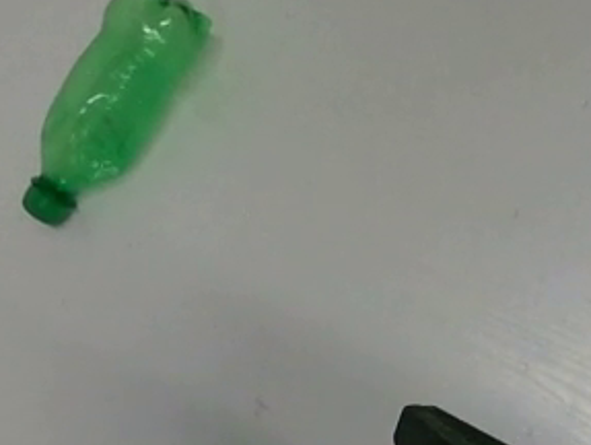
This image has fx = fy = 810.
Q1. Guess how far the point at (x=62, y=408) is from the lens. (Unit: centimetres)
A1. 48.1 centimetres.

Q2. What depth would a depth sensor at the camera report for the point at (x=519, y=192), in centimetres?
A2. 44.2 centimetres.

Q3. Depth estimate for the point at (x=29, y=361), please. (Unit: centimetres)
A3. 49.5 centimetres.

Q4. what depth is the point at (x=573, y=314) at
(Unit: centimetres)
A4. 42.1 centimetres.

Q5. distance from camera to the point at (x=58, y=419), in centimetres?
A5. 48.0 centimetres.

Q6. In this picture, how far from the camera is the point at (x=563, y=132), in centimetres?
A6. 44.4 centimetres.

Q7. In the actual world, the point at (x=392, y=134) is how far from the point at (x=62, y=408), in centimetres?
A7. 25.4 centimetres.

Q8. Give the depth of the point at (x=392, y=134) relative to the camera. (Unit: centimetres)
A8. 46.7 centimetres.

